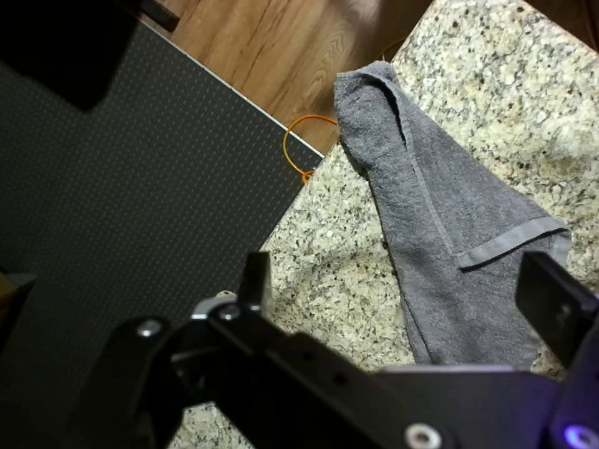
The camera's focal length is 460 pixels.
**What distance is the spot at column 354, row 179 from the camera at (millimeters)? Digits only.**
600

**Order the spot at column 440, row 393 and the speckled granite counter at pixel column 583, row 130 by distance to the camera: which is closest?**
spot at column 440, row 393

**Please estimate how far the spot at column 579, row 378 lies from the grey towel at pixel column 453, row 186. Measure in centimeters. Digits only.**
47.5

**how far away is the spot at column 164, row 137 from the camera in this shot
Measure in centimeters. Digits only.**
161.3

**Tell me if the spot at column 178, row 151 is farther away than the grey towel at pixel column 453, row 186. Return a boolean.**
true

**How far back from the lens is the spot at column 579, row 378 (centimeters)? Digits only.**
8.4

